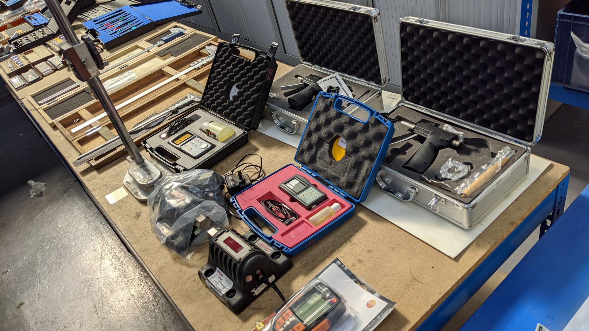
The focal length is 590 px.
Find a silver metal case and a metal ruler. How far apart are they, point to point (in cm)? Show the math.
Silver metal case: at (499, 183), depth ≈ 125.3 cm
Metal ruler: at (154, 88), depth ≈ 193.5 cm
Difference in the image plane ≈ 94.6 cm
Depth difference = 193.5 − 125.3 = 68.2 cm
Distance = √(difference in the image plane² + depth difference²) = √(94.6² + 68.2²) = 116.6 cm
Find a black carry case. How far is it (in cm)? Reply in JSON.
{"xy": [222, 105], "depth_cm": 171.8}
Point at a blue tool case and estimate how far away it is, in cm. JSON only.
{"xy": [321, 173], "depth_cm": 142.5}
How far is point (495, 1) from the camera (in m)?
1.573
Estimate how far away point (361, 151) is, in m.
1.349
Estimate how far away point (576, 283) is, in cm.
116.4
